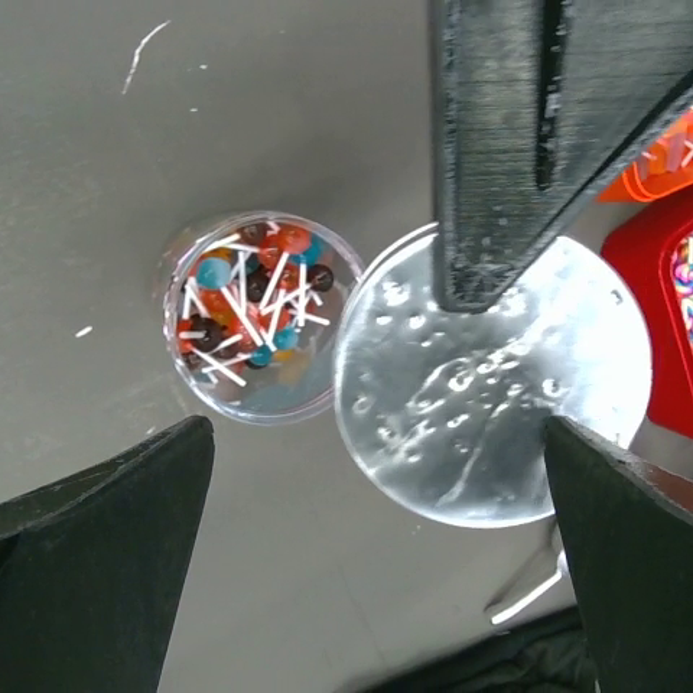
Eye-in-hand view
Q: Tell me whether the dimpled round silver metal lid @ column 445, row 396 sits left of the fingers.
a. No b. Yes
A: a
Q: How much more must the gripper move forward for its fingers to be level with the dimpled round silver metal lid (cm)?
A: 0.7 cm
